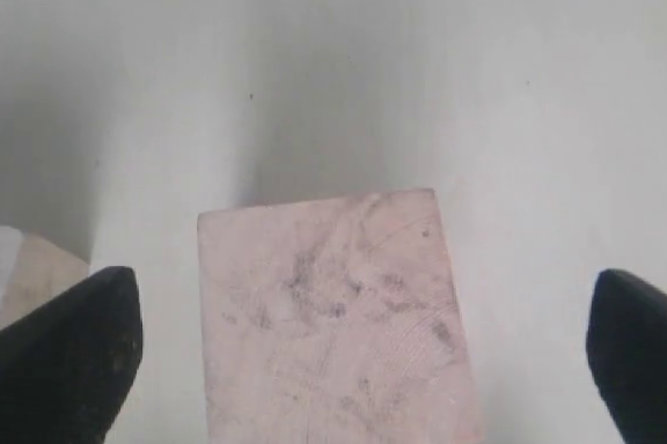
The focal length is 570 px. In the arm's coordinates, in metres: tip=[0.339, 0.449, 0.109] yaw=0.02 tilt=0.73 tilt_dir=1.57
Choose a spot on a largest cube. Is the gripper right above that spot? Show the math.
Largest cube: pixel (336, 318)
Where the gripper would land: (353, 325)
Offset right in the image: about -0.006 m
Offset up in the image: about 0.001 m
Image right, in the arm's axes = (cos(yaw), sin(yaw)) = (cos(0.02), sin(0.02)) = (1.000, 0.020)
Image up, in the arm's axes = (-sin(yaw), cos(yaw)) = (-0.020, 1.000)
Move = offset right * image right + offset up * image up = -0.006 * (1.000, 0.020) + 0.001 * (-0.020, 1.000) = (-0.006, 0.001) m
Target = tip + move = (0.339, 0.449) + (-0.006, 0.001) = (0.333, 0.450) m
Distance to move = sqrt((-0.006)^2 + 0.001^2) = 0.006 m
Lined up (within 0.02 m)? 0.006 < 0.02, so yes
